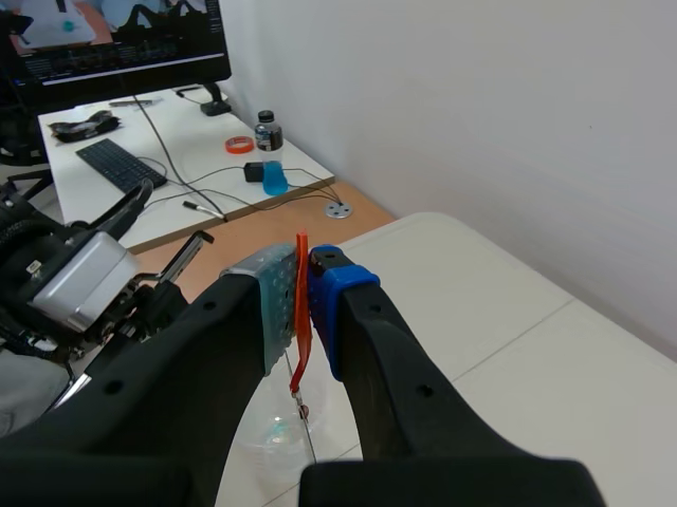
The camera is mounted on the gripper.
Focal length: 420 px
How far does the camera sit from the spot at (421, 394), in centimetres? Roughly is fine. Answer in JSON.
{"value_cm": 6}
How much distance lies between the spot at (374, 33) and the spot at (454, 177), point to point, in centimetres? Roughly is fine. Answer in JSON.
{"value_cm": 35}
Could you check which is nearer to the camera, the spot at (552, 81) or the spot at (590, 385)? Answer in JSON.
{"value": "spot at (590, 385)"}
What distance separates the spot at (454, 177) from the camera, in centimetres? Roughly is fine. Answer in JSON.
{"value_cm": 84}
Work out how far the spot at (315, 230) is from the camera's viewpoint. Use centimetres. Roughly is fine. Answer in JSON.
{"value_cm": 103}
